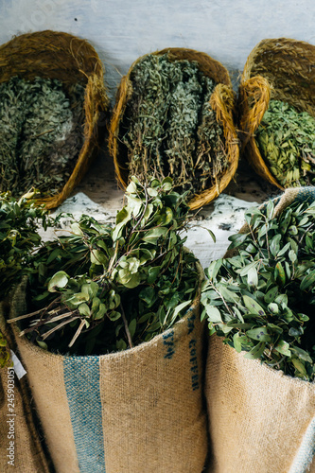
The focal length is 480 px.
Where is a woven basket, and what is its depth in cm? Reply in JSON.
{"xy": [217, 104], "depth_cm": 130.2}
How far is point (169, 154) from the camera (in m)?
1.351
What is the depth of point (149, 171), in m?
1.347
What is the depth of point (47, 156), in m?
1.419
